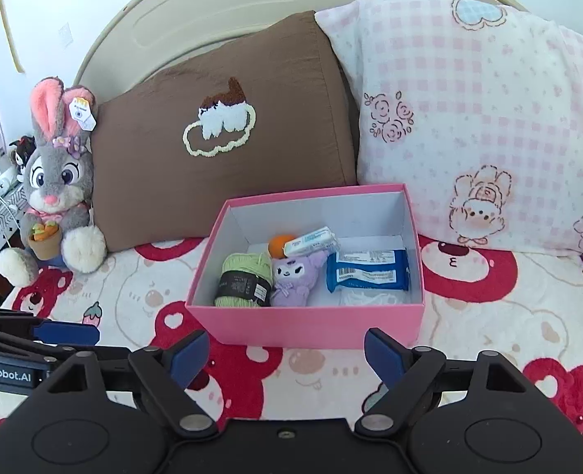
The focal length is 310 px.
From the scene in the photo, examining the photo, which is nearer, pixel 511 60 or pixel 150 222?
pixel 511 60

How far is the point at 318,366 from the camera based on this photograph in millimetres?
379

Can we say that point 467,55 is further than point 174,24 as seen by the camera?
No

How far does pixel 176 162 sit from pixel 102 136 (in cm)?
27.1

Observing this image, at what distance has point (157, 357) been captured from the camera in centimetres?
9.2

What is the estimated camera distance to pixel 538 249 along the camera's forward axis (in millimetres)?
393

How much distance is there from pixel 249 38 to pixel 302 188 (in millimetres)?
270

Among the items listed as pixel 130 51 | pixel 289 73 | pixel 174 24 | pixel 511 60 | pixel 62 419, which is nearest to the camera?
pixel 62 419

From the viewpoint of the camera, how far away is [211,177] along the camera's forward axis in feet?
1.683

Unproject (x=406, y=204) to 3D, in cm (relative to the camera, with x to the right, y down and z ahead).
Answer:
(16.4, -4.8, 41.6)

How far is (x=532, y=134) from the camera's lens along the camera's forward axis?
0.312 meters

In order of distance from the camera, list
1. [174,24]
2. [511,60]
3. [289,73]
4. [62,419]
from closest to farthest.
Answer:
[62,419]
[511,60]
[289,73]
[174,24]

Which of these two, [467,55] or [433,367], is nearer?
[433,367]

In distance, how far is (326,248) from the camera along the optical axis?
1.534 ft

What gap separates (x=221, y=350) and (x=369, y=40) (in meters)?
0.490

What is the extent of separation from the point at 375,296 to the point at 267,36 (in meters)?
0.421

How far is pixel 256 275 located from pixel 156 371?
0.355m

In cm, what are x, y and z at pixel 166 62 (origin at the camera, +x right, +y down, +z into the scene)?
(-26.6, -38.6, 54.8)

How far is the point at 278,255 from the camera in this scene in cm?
49.8

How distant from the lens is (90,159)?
0.636m

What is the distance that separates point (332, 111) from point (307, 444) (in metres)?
0.445

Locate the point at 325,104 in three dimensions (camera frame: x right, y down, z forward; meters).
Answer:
(0.050, -0.196, 0.419)

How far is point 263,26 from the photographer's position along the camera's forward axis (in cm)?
44.7
